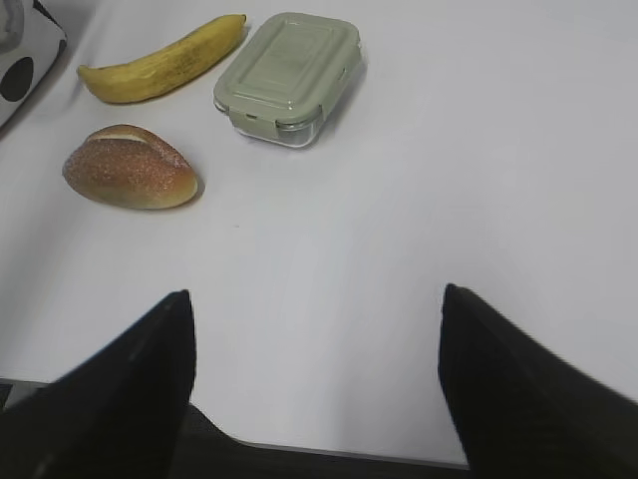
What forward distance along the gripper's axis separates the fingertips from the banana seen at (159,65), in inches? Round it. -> 17 inches
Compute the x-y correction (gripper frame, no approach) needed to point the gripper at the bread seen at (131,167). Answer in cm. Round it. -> 14 centimetres left, then 5 centimetres down
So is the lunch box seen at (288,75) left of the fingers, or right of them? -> Left
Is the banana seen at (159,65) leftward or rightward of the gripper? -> Left
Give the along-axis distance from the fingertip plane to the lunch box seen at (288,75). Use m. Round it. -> 0.34 metres
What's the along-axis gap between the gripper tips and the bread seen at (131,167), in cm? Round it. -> 28 centimetres
